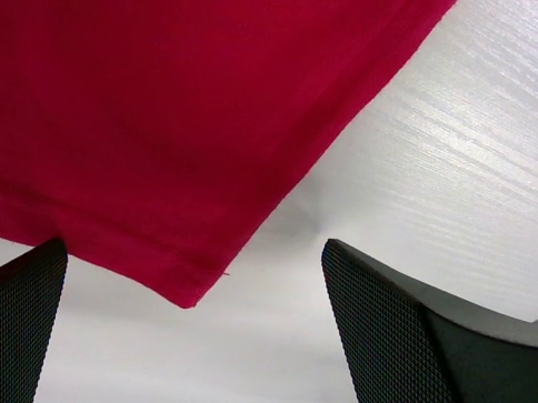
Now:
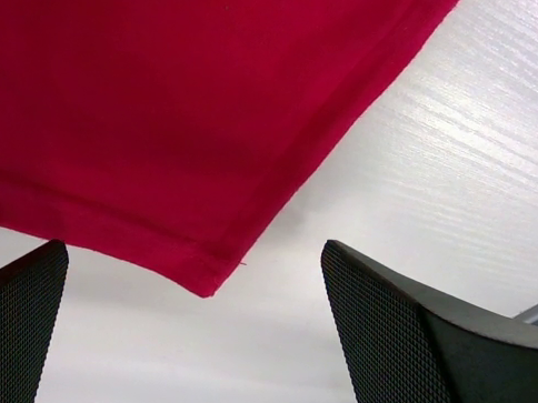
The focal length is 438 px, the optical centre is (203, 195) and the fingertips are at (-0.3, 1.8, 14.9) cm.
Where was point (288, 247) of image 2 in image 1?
[279, 258]
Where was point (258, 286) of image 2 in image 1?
[248, 299]
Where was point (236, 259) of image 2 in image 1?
[219, 269]
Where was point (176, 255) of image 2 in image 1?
[155, 263]
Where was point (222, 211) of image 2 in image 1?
[205, 218]
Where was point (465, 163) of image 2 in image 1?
[461, 173]
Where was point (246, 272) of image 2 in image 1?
[233, 284]
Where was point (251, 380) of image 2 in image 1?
[241, 393]
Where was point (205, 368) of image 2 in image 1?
[191, 380]
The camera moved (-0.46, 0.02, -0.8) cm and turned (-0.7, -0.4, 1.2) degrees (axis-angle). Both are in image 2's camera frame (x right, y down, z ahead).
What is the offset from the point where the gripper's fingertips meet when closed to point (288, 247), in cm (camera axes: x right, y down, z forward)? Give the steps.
Match in image 1: (279, 258)
Lens distortion: small
With the camera's turn undone = (279, 258) rotated by (0.7, 0.4, -1.2) degrees = (283, 251)
Disparity in x = 283 − 288 = -5 px, too small to triangulate
Depth ≈ 17.1 cm
Right of the camera = (x − centre x) × depth ÷ focal length = (288 − 203) × 17.1 ÷ 438 = 3.3 cm
Down from the camera = (y − centre y) × depth ÷ focal length = (247 − 195) × 17.1 ÷ 438 = 2.0 cm
From the fingertips = (right, down, depth) − fingertips = (3.3, 2.0, 17.1) − (-0.3, 1.8, 14.9) = (3.6, 0.2, 2.2) cm
Between the fingers? maybe
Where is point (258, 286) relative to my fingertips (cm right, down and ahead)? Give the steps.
Match in image 1: (248, 299)
Lens distortion: small
With the camera's turn undone = (248, 299) rotated by (0.7, 0.4, -1.2) degrees = (253, 292)
Disparity in y = 292 − 286 = 6 px, too small to triangulate
Depth ≈ 19.0 cm
Right of the camera = (x − centre x) × depth ÷ focal length = (258 − 203) × 19.0 ÷ 438 = 2.4 cm
Down from the camera = (y − centre y) × depth ÷ focal length = (286 − 195) × 19.0 ÷ 438 = 3.9 cm
From the fingertips = (right, down, depth) − fingertips = (2.4, 3.9, 19.0) − (-0.3, 1.8, 14.9) = (2.7, 2.1, 4.1) cm
Between the fingers? no
